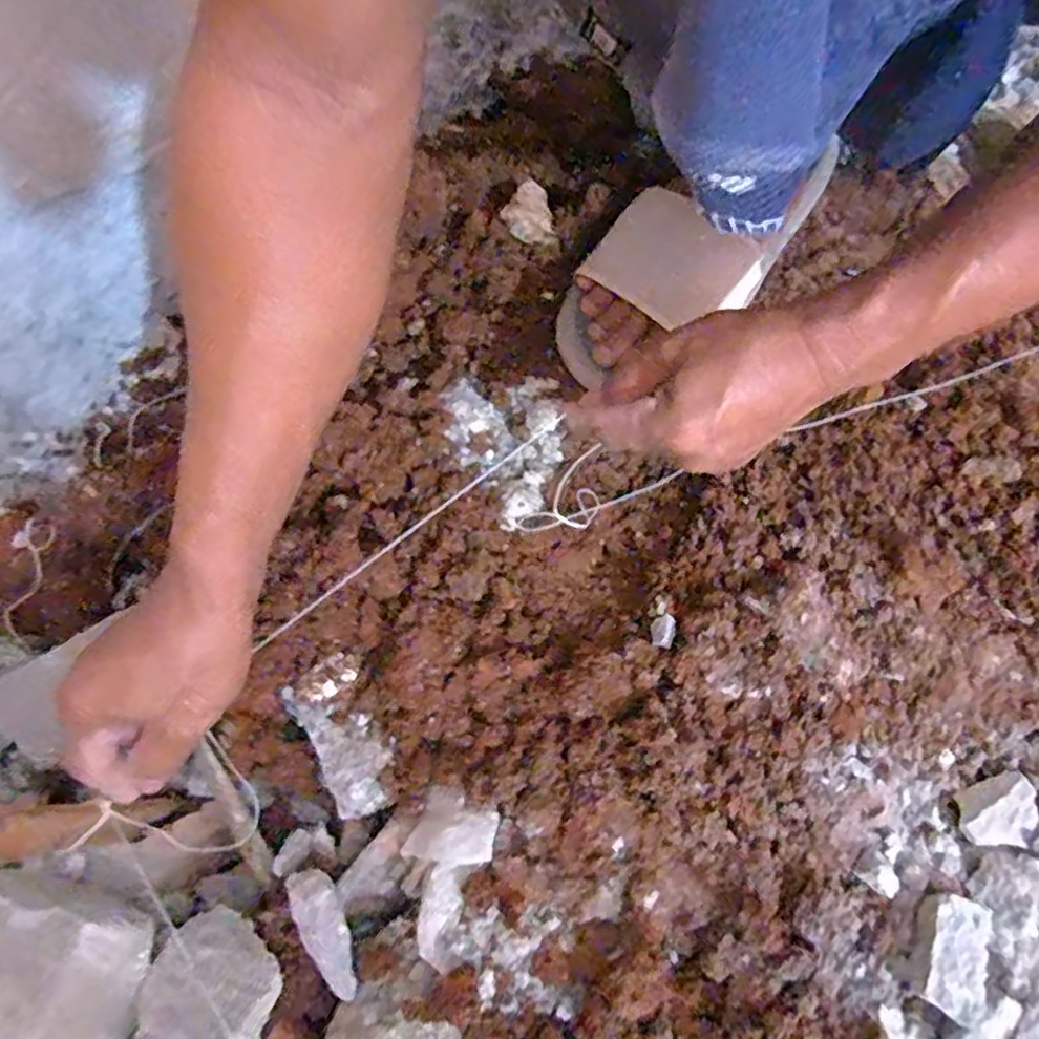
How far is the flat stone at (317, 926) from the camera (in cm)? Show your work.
Endpoints: (304, 870), (346, 1001)
True size ≈ 7.2 cm
Apparent size = √((346 − 304)² + (1001 − 870)²) = 138 px
Focal length ≈ 690 px
Depth = focal length × true size ÷ apparent size = 690 × 7.2 ÷ 138 = 36.0 cm
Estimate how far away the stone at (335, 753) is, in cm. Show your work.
Endpoints: (290, 687), (355, 820)
True size ≈ 8.7 cm
Apparent size = √((355 − 290)² + (820 − 687)²) = 148 px
Depth = focal length × true size ÷ apparent size = 690 × 8.7 ÷ 148 = 40.6 cm
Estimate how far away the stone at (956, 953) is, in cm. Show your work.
Endpoints: (961, 896), (952, 1020)
True size ≈ 5.8 cm
Apparent size = √((961 − 952)² + (1020 − 896)²) = 124 px
Depth = focal length × true size ÷ apparent size = 690 × 5.8 ÷ 124 = 32.3 cm
